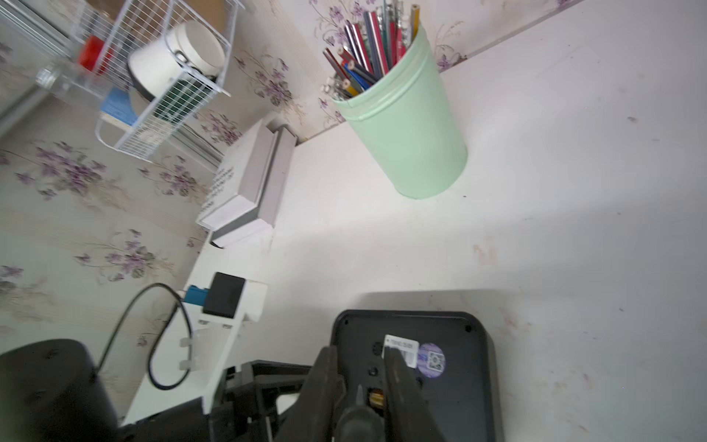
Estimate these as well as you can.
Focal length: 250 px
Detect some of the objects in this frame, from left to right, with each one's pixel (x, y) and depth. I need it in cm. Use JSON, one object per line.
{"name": "red object", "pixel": [88, 55], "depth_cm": 42.0}
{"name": "blue object", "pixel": [117, 105], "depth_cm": 41.1}
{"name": "white wire basket", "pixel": [139, 23], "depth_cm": 35.9}
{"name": "white mug", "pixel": [152, 67], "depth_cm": 34.7}
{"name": "white book", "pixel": [237, 186], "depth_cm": 47.3}
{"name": "white book", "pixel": [263, 218], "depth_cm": 48.6}
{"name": "colored pencil", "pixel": [370, 23], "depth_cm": 25.4}
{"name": "light green cup", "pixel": [405, 120], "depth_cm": 23.6}

